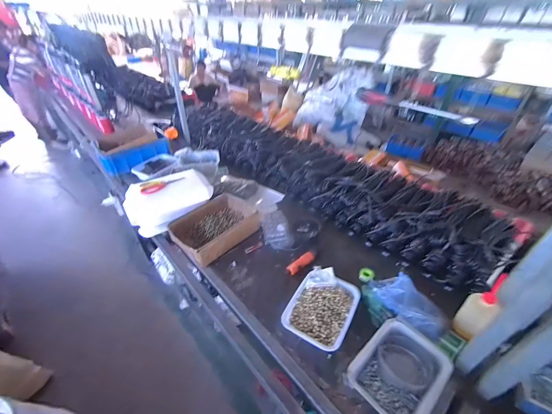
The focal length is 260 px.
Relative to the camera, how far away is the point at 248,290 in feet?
3.260

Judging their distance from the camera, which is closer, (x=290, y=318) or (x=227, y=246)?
(x=290, y=318)

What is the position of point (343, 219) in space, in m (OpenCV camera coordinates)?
(0.313, 0.056, 1.225)

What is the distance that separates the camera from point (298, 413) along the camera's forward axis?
2.300 ft

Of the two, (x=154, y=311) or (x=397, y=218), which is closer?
(x=397, y=218)

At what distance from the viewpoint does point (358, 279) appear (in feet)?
3.356

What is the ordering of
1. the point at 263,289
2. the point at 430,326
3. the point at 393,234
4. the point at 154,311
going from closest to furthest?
the point at 430,326 < the point at 263,289 < the point at 393,234 < the point at 154,311

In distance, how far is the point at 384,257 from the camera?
42.53 inches

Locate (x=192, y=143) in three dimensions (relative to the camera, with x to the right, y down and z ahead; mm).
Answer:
(-626, -474, 1977)

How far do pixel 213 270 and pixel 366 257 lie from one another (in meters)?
0.623

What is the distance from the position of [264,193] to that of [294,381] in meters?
0.902

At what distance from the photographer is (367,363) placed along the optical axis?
774 mm

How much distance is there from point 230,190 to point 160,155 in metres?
0.674

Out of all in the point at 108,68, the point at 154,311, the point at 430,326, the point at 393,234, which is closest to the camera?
the point at 430,326

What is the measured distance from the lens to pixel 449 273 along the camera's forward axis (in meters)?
0.964

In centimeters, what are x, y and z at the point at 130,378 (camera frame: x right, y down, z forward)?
(-95.9, 113.0, 173.7)

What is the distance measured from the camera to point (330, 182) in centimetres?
134.6

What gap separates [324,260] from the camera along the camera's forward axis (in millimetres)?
1127

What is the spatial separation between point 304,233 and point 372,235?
0.294m

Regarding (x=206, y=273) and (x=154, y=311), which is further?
(x=154, y=311)

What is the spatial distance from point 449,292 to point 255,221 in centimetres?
81.5

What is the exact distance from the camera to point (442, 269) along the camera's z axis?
97.6 centimetres

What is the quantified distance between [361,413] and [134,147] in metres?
1.755
